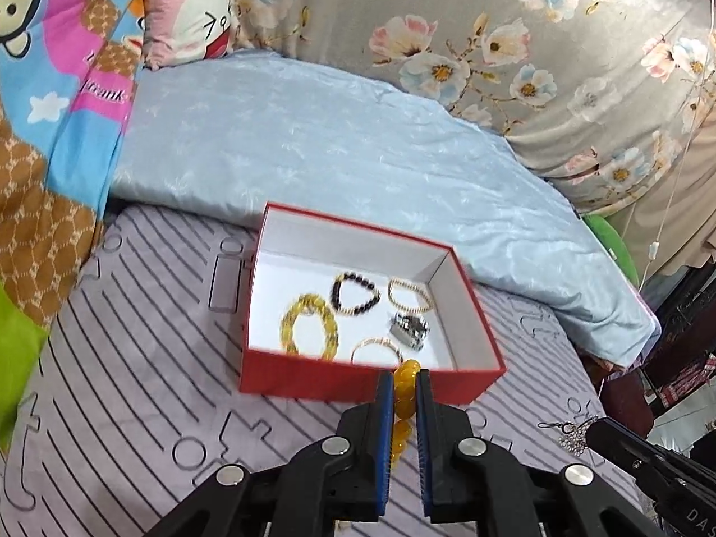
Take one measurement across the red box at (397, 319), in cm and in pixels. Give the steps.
Actual size ≈ 24.8 cm
Endpoints: (249, 296), (492, 334)
Apparent size = √((492 - 249)² + (334 - 296)²) = 246 px
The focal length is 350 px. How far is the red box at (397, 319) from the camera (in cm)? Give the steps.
Depth = focal length · actual size / apparent size = 350 · 24.8 / 246 = 35.3 cm
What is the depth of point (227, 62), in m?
0.685
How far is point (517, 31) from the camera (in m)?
0.831
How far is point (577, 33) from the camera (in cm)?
80.6
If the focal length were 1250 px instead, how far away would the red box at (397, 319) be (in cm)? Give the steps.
Depth = focal length · actual size / apparent size = 1250 · 24.8 / 246 = 126.0 cm
